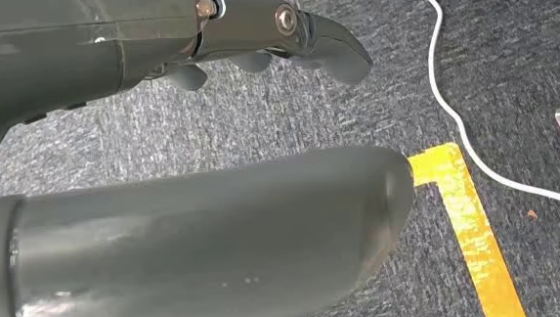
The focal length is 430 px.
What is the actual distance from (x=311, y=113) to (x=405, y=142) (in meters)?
0.247

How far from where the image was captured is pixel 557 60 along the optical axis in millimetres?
936

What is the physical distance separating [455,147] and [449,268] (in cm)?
26.1

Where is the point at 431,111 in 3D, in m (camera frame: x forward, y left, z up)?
(0.981, -0.336, 0.104)

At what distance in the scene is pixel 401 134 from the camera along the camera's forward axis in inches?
39.11

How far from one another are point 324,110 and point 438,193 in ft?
1.094

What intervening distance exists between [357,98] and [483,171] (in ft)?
1.073

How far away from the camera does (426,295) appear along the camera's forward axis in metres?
0.926

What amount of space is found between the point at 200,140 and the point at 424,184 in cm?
61.5

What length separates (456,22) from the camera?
103.6 centimetres

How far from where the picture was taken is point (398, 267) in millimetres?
962

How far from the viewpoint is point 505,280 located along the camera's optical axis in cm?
87.6

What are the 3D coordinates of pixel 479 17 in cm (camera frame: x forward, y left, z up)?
(101.9, -45.3, 32.2)

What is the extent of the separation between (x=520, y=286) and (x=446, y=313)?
154 mm

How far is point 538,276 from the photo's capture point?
34.06 inches

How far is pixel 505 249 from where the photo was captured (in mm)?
895

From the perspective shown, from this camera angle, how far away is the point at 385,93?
103.4cm

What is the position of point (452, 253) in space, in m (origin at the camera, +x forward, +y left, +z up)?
(0.925, -0.367, -0.206)
